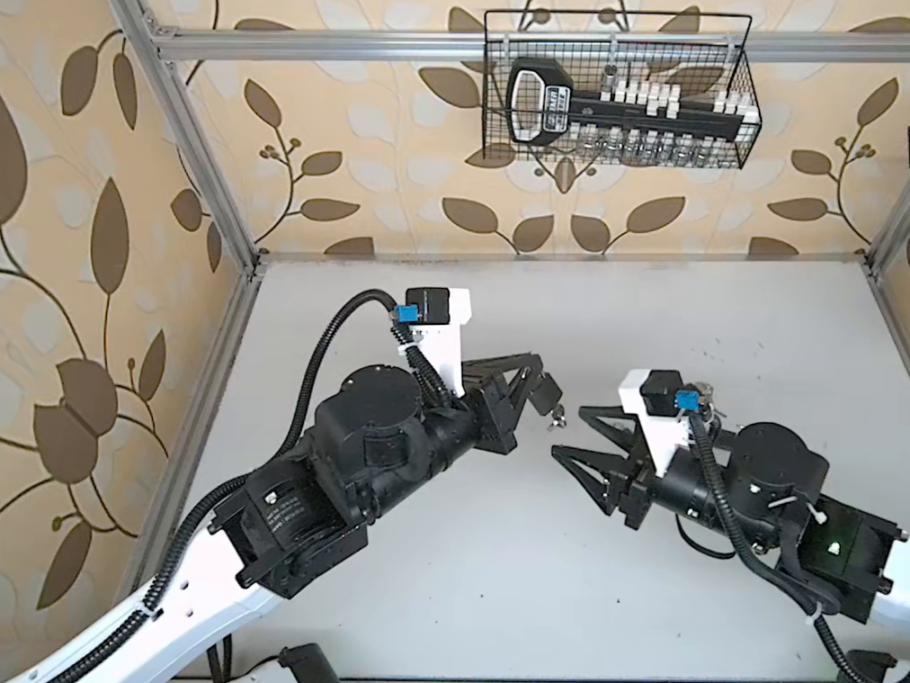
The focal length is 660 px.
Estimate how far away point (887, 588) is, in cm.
49.6
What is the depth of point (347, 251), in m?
1.269
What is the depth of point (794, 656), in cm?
80.5
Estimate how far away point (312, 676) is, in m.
0.662
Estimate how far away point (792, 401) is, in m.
1.034
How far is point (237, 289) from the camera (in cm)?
125.7
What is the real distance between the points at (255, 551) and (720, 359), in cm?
83.2
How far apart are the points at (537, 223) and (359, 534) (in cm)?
82.7
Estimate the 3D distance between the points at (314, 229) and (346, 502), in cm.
85.3
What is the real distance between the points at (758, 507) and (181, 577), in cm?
41.7
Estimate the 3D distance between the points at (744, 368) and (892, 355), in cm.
24.8
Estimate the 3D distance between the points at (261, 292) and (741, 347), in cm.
84.8
